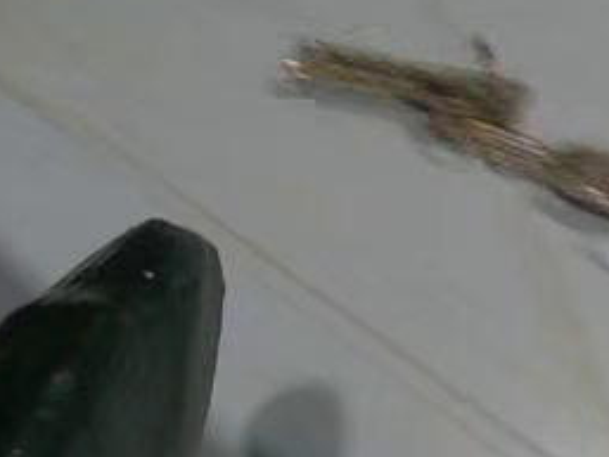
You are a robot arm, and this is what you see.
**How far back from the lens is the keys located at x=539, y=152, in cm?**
22.1 cm

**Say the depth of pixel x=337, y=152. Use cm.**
21.8 cm

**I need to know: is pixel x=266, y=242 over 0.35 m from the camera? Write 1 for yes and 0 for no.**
0

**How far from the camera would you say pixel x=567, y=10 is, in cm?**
28.4 cm

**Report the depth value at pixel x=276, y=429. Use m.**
0.162 m

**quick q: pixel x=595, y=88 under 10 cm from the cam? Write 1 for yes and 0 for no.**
0

